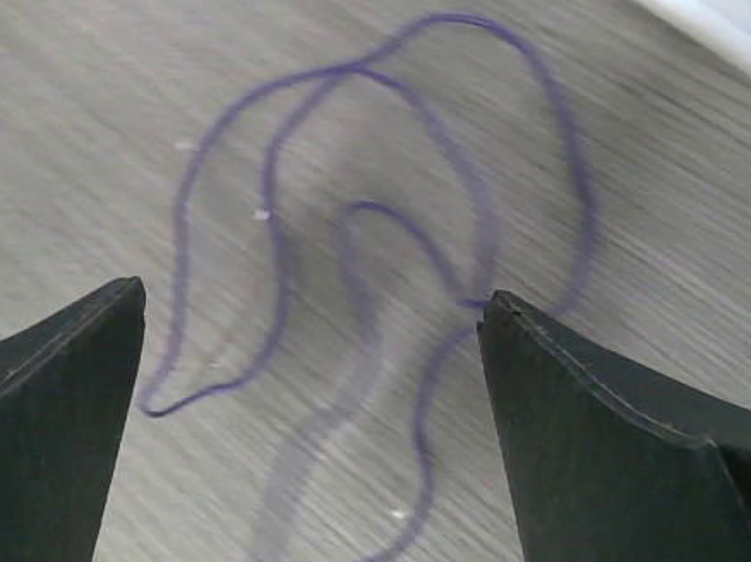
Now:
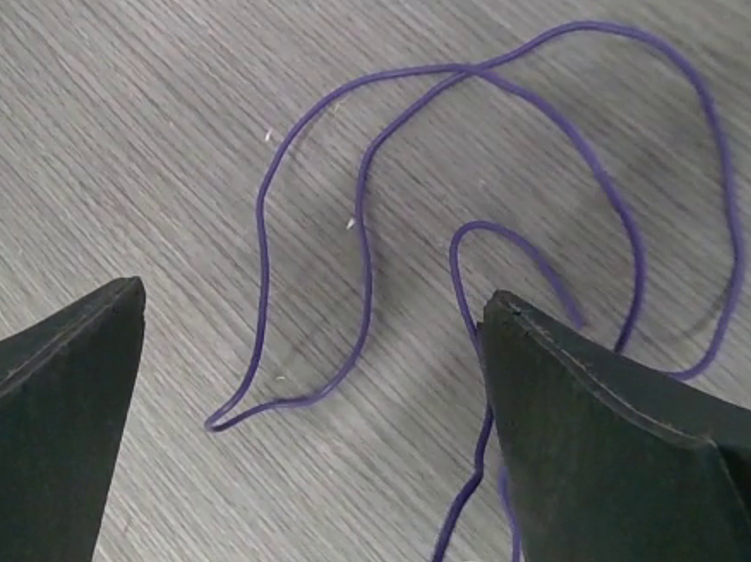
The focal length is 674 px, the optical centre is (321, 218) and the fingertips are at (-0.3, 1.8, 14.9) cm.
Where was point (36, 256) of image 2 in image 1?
out of view
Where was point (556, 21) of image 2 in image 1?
[416, 16]
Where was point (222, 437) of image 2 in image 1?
[167, 428]
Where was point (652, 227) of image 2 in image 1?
[516, 185]
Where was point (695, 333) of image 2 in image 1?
[562, 273]
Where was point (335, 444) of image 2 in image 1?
[270, 420]
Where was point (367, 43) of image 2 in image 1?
[259, 54]
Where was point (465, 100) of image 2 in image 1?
[348, 93]
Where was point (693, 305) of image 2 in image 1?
[558, 250]
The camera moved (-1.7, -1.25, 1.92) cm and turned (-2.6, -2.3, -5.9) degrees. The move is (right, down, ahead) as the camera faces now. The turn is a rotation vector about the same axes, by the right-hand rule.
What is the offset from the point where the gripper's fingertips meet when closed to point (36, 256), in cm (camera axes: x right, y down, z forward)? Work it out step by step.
Same point in image 1: out of view, so can't triangulate
Depth by eye ~ 22.5 cm
Right of the camera = (x - centre x) * depth / focal length = (36 - 321) * 22.5 / 674 = -9.5 cm
Down from the camera = (y - centre y) * depth / focal length = (256 - 218) * 22.5 / 674 = 1.3 cm
Offset = (right, down, depth) - fingertips = (-9.5, 1.3, 22.5) - (-0.3, 1.8, 14.9) = (-9.2, -0.5, 7.6) cm
Is that point where the fingertips would close? no
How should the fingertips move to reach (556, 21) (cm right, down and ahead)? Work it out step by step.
Same point in image 1: (416, 16)
Lens distortion: small
Corrected for the turn = (416, 16) rotated by (2.6, 2.3, 5.9) degrees = (468, -7)
Shift in x = 468 - 556 = -88 px
Pixels from centre = 468 - 321 = 147 px
Depth = (focal length * move right - pixels from centre * move ahead) / shift = (674 * (-1.7) - 147 * 1.92) / (-88) = (-1145.8 - 282.24) / (-88) = -1428.04 / (-88) = 16.2 cm
Right of the camera = (x - centre x) * depth / focal length = (556 - 321) * 16.2 / 674 = 5.6 cm
Down from the camera = (y - centre y) * depth / focal length = (21 - 218) * 16.2 / 674 = -4.7 cm
Offset = (right, down, depth) - fingertips = (5.6, -4.7, 16.2) - (-0.3, 1.8, 14.9) = (5.9, -6.5, 1.3) cm
Is that point where the fingertips would close? no
